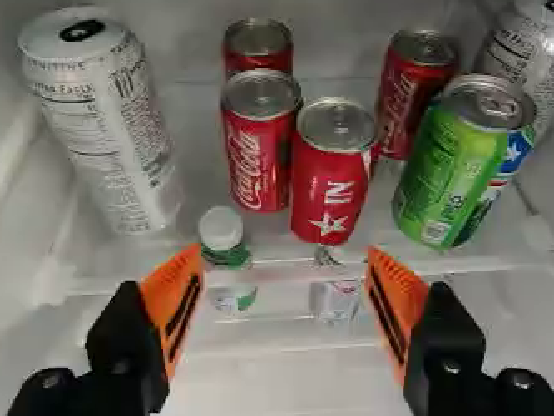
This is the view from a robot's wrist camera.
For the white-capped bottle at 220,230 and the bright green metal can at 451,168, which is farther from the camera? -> the white-capped bottle
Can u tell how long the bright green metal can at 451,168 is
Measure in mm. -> ~125 mm
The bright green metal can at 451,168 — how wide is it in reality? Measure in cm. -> ~5.2 cm
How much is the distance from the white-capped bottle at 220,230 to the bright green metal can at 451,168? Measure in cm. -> ~20.5 cm
